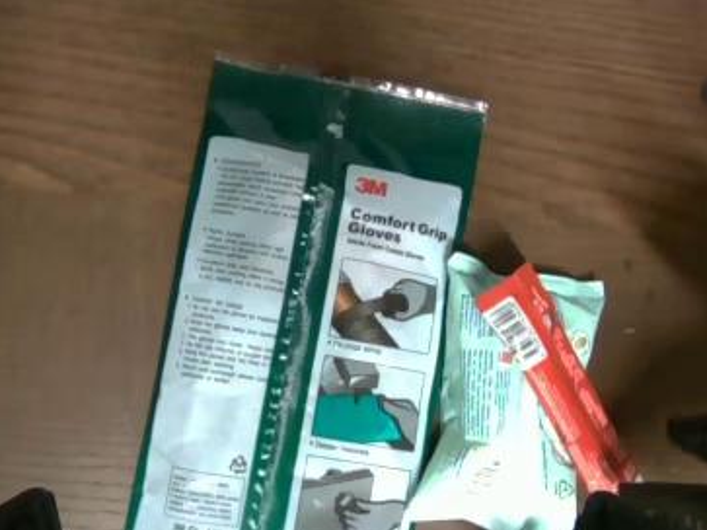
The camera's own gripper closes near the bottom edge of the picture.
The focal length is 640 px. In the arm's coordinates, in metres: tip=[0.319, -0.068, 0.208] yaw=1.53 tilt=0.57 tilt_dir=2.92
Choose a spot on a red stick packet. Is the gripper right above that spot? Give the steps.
Red stick packet: at (517, 304)
Spot straight below the gripper: (260, 419)
Error right in the image ≈ 0.113 m
Error up in the image ≈ 0.054 m
Image right, in the arm's axes = (cos(yaw), sin(yaw)) = (cos(1.53), sin(1.53)) = (0.041, 0.999)
Image up, in the arm's axes = (-sin(yaw), cos(yaw)) = (-0.999, 0.041)
Move = error right · image right + error up · image up = 0.113 · (0.041, 0.999) + 0.054 · (-0.999, 0.041) = (-0.049, 0.115) m
New position = tip + move = (0.319, -0.068) + (-0.049, 0.115) = (0.270, 0.047) m
Distance to move = √((-0.049)² + 0.115²) = 0.125 m
Lined up (within 0.02 m)? 0.125 ≥ 0.02, so no
